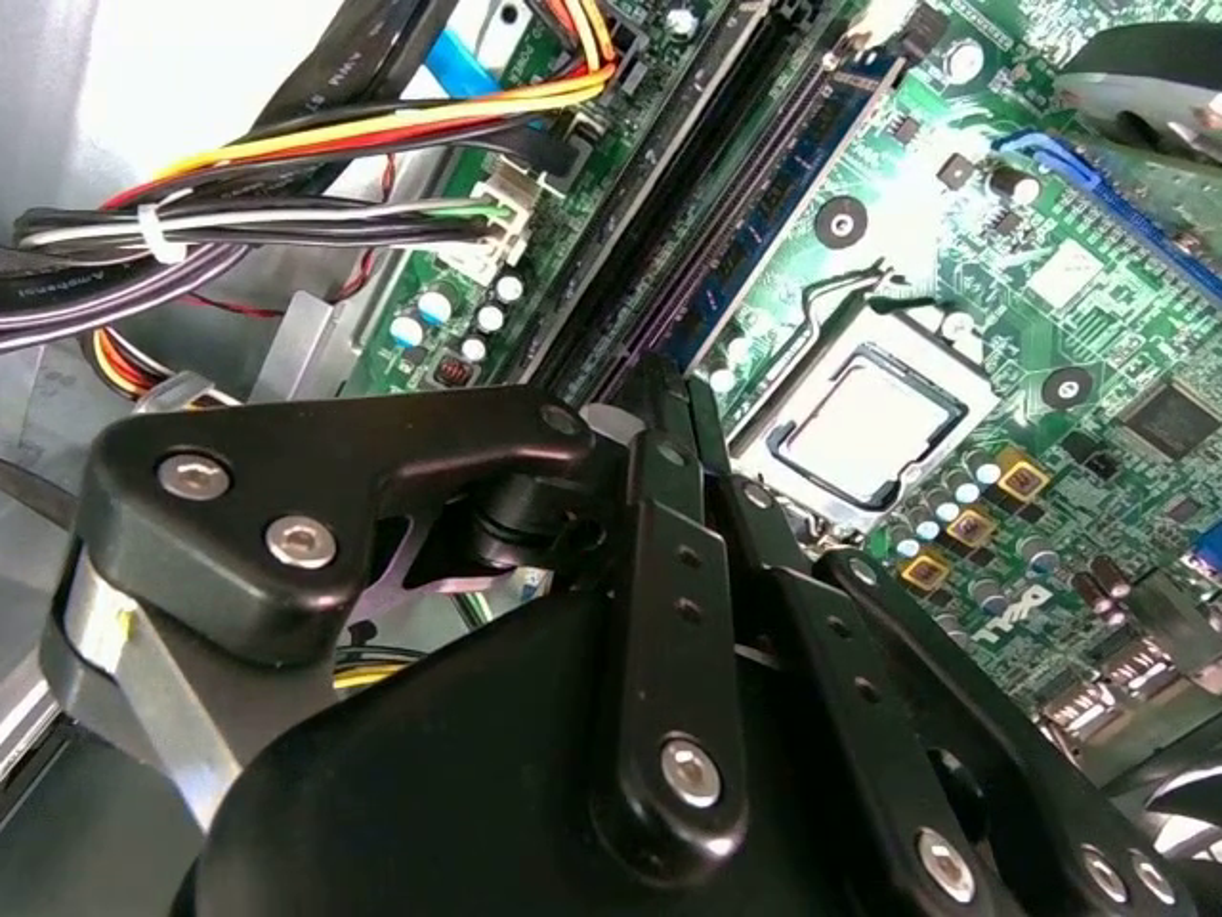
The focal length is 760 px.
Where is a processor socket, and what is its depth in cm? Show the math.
Location: (881, 400)
Opposite edges: (794, 499), (935, 335)
Size in pixels = √((935 - 794)² + (499 - 335)²) = 216 px
True size ≈ 5.4 cm
Depth = focal length · true size / size in pixels = 760 · 5.4 / 216 = 19.0 cm
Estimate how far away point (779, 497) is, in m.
0.203
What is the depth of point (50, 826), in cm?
19.5
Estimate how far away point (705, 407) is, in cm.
15.5
